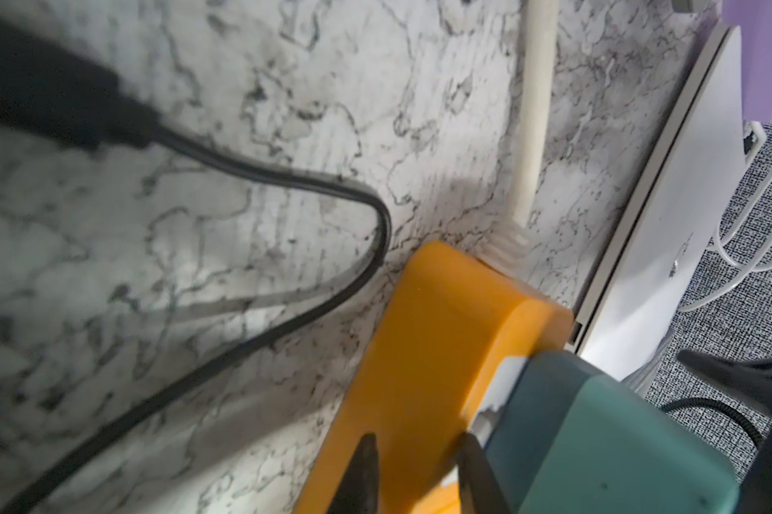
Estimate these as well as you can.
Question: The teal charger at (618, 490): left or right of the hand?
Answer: right

